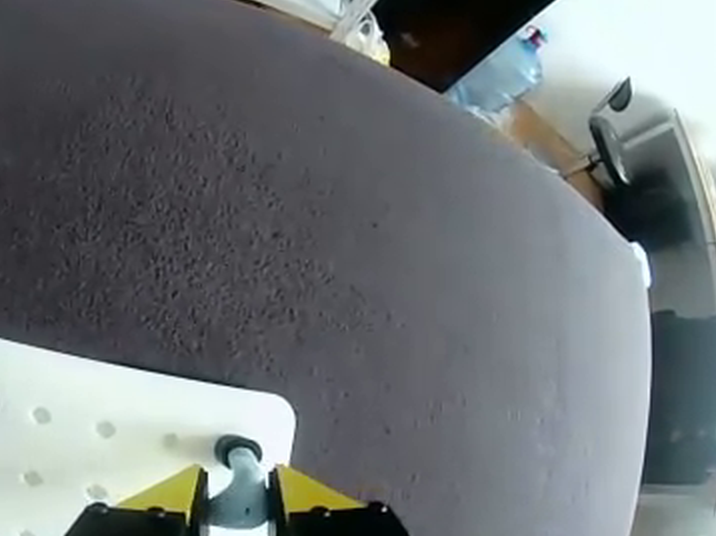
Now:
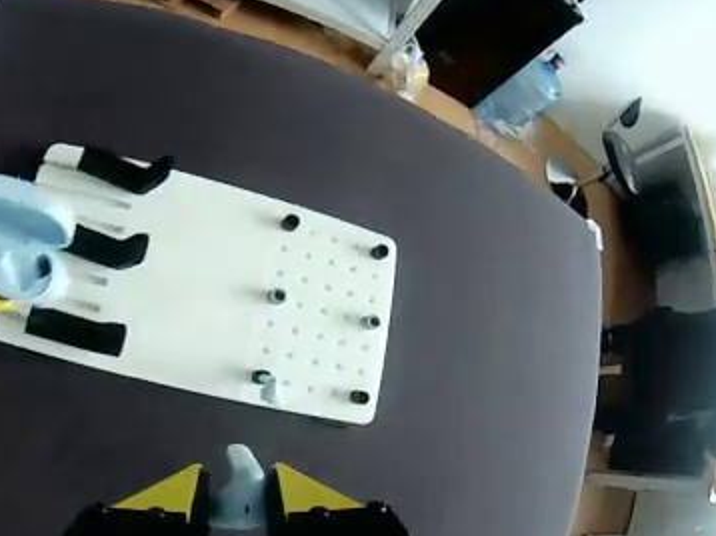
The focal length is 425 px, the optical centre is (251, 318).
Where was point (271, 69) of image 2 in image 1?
[27, 12]
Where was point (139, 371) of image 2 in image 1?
out of view
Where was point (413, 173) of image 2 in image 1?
[342, 190]
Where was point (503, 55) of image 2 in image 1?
[476, 31]
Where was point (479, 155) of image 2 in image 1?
[481, 144]
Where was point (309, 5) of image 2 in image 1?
out of view
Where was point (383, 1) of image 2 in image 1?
out of view
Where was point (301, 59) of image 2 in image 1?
out of view
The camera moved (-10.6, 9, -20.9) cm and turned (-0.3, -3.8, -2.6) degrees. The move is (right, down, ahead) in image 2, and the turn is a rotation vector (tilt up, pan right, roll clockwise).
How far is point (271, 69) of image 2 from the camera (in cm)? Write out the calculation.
In image 1: (27, 12)
Lens distortion: too large to triangulate
Depth by eye ≈ 35.1 cm
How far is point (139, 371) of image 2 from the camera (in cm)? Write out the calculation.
In image 1: out of view, so can't triangulate
Depth by eye ≈ 28.1 cm
